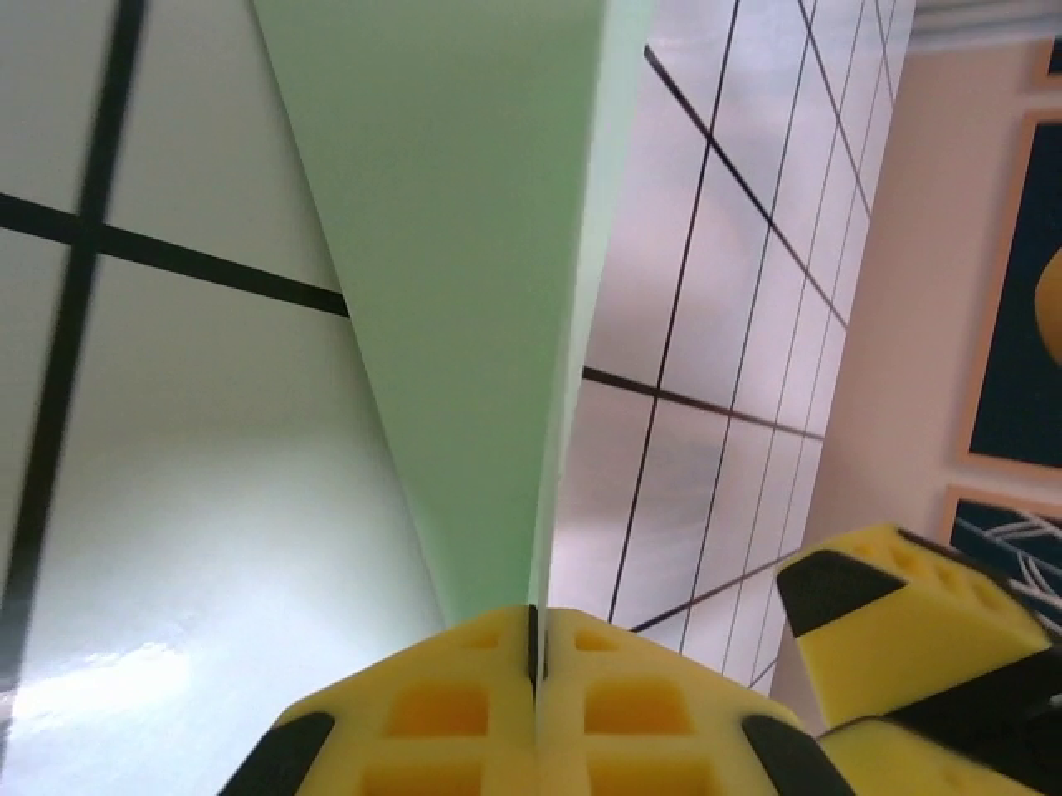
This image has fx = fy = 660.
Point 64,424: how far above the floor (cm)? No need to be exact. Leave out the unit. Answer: 0
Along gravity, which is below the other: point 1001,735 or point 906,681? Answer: point 906,681
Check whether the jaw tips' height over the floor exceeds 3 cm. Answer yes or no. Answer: Yes
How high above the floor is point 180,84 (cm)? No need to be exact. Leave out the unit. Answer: 0
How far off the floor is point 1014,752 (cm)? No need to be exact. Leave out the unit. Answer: 12
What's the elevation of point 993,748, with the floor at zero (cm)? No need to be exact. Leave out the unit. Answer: 12
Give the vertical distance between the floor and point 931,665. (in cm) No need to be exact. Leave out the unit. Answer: 10
